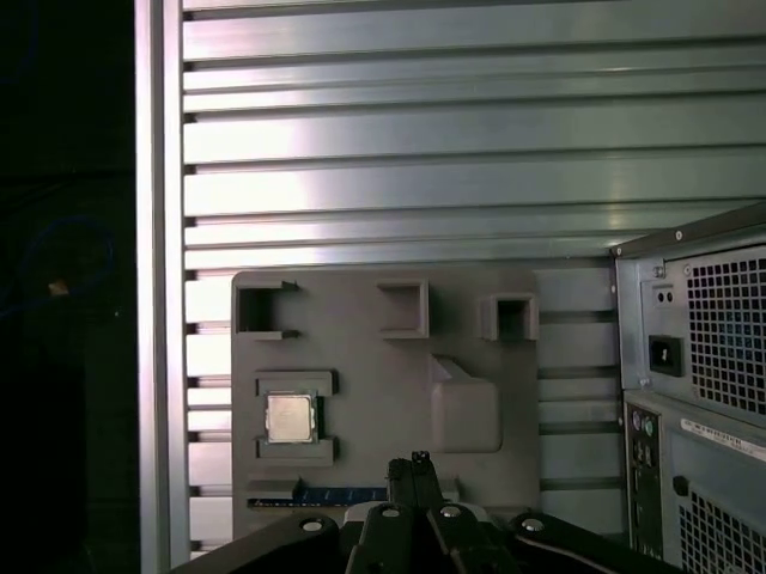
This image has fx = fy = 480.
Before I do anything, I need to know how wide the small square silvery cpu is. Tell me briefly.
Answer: About 1.4 inches, judging by the image.
